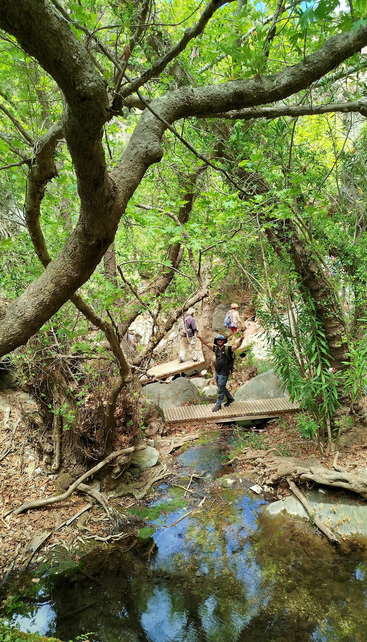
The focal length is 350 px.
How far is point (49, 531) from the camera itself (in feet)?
14.1

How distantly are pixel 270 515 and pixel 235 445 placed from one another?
1873mm

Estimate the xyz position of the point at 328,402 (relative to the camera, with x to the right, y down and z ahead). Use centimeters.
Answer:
(205, 116, 496)

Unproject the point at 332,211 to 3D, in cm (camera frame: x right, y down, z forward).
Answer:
(403, -297, 946)

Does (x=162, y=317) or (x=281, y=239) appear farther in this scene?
(x=162, y=317)

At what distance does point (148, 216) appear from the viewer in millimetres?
3275

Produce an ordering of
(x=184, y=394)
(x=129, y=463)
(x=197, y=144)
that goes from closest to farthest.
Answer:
(x=197, y=144)
(x=129, y=463)
(x=184, y=394)

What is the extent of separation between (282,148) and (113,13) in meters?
2.21

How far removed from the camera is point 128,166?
6.18 ft

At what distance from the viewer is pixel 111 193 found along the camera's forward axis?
1724 mm

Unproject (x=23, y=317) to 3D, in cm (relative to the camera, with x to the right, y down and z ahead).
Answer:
(-81, -2, 177)

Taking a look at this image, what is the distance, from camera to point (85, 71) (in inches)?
51.3

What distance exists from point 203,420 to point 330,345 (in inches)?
123

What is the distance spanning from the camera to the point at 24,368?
197 inches

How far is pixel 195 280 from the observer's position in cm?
579

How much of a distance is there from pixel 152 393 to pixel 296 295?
11.8ft

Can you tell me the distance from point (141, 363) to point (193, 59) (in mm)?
4673

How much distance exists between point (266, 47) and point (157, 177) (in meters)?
3.69

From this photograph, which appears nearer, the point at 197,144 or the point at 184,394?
the point at 197,144

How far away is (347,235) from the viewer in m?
5.19

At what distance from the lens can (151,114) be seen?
2061 mm

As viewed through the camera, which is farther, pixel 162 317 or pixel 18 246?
pixel 162 317

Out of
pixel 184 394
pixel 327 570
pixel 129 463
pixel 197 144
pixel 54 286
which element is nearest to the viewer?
pixel 54 286
